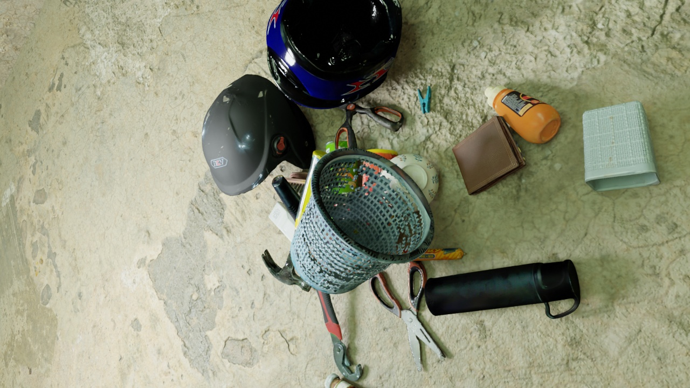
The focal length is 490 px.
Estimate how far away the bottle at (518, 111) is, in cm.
85.1
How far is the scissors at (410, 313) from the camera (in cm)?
95.2
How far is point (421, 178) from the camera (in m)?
0.896
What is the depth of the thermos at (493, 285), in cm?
82.3
